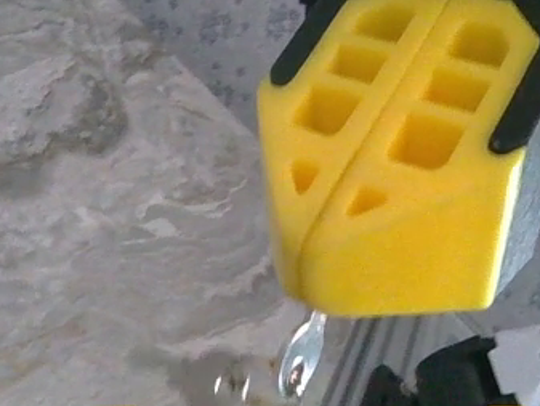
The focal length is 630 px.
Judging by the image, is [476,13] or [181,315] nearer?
[476,13]

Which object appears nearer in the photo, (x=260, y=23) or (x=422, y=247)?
(x=422, y=247)

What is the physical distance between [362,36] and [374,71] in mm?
11

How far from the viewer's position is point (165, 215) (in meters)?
0.559

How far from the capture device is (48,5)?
63.8cm

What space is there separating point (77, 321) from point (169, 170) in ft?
0.653

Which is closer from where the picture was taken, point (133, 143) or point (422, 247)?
point (422, 247)

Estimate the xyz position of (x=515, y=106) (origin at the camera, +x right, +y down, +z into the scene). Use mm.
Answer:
(40, -16, 101)

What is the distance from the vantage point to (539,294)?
0.755 m

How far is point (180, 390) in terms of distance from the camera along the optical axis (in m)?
0.453

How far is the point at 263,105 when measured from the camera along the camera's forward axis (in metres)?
0.116

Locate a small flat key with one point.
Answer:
(302, 363)

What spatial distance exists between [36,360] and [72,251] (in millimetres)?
95

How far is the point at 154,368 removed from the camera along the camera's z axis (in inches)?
17.80

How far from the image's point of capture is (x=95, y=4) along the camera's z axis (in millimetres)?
694

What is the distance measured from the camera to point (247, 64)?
776 millimetres

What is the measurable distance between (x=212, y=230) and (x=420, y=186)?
0.495m

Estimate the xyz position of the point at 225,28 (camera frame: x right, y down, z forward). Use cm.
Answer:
(-5.4, -21.2, 76.8)
